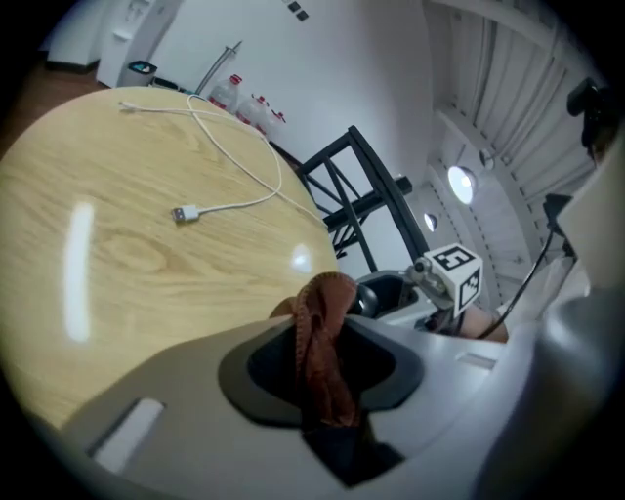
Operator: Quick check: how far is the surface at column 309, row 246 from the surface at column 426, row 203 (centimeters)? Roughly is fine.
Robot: Somewhere around 460 centimeters.
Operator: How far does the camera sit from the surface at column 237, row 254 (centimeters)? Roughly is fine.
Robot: 16 centimeters.
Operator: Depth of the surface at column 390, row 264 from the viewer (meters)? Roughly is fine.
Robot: The surface at column 390, row 264 sits about 3.59 meters away.
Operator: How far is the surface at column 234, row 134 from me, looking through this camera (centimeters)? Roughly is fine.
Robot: The camera is 23 centimeters from the surface at column 234, row 134.
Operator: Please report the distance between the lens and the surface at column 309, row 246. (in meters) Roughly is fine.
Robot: Roughly 0.30 meters.
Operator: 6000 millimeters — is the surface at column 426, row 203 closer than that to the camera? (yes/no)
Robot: yes
